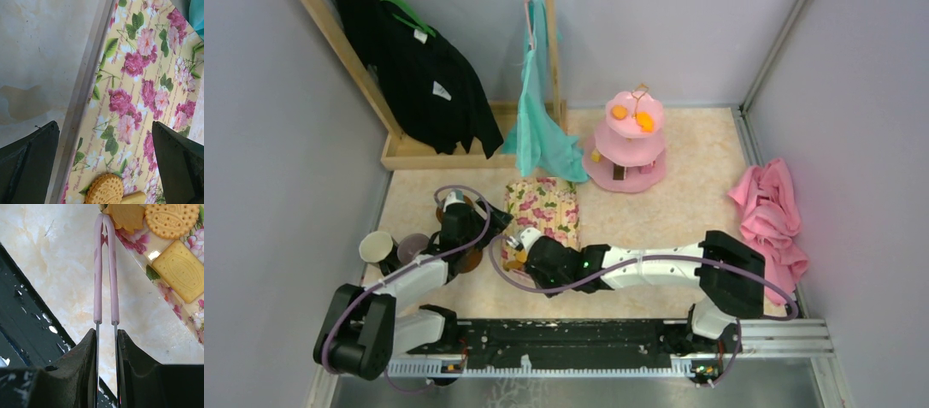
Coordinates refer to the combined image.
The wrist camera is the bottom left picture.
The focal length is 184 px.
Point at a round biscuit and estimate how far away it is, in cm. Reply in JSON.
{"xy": [172, 219], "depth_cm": 16.8}
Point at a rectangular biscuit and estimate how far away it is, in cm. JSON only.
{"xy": [183, 271], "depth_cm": 17.7}
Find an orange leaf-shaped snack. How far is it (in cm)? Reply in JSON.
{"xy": [127, 216], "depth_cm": 17.1}
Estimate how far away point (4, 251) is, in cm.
22.0
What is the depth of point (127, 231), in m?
0.178
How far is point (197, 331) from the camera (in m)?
0.191
